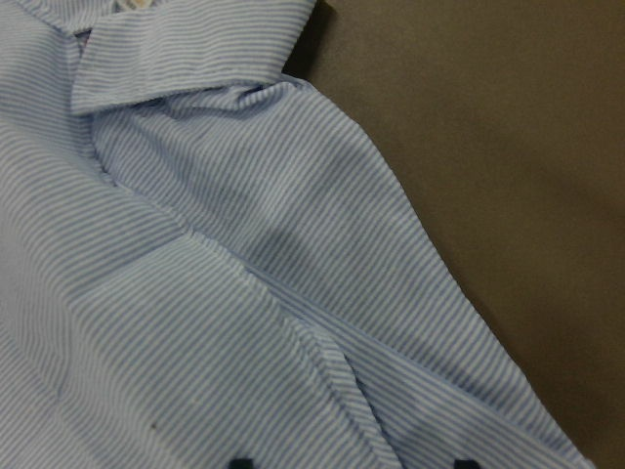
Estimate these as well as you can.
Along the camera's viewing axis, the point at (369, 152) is 17 cm out.
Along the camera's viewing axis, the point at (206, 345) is 15 cm out.
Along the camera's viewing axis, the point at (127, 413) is 15 cm out.
